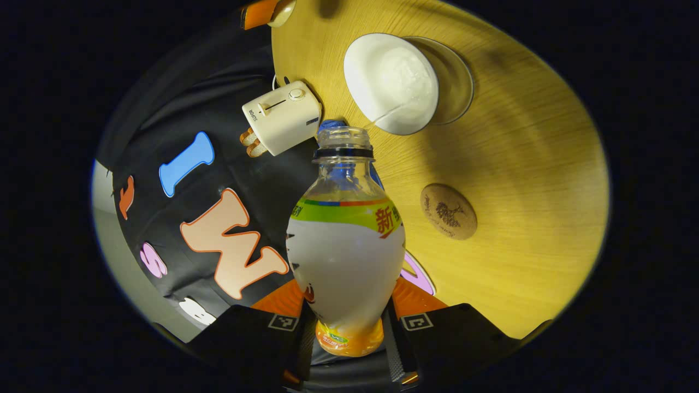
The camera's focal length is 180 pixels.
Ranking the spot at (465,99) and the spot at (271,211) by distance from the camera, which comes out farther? The spot at (271,211)
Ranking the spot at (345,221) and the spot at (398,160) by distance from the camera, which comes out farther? The spot at (398,160)
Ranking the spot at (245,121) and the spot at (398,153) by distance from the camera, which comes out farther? The spot at (245,121)
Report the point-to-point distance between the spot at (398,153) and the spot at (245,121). Approx. 59.2 centimetres
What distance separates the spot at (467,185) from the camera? Approx. 20.0 centimetres
